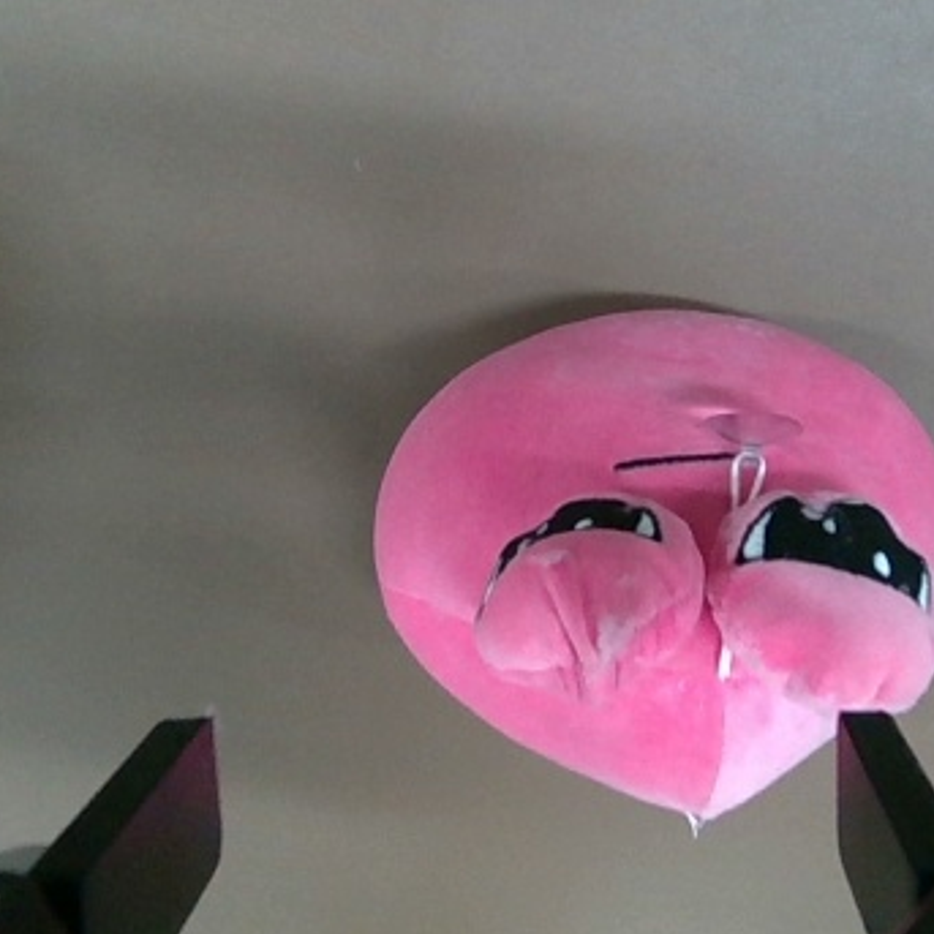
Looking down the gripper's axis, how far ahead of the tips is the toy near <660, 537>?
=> Looks like 0.079 m.
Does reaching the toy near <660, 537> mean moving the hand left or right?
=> For the toy near <660, 537>, it's right.
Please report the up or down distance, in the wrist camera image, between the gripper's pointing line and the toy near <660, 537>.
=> 0.008 m up in the wrist view.
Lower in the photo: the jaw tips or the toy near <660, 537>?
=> In the photo, the jaw tips appear lower than the toy near <660, 537>.
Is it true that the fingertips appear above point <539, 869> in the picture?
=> Yes.
